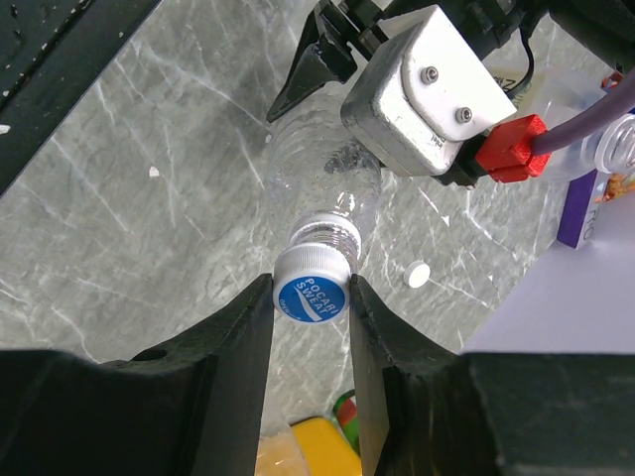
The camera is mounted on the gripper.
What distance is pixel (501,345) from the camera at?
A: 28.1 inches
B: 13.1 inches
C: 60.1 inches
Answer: A
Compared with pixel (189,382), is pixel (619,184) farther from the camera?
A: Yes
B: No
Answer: A
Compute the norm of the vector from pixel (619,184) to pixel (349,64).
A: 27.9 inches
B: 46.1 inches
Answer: A
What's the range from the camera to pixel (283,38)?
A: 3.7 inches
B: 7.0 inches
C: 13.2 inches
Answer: C
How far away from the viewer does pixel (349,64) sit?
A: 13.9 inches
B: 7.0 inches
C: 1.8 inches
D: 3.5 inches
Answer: B
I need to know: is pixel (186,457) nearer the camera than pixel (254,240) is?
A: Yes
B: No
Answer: A
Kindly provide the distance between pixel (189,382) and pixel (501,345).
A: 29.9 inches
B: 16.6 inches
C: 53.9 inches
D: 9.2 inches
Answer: A
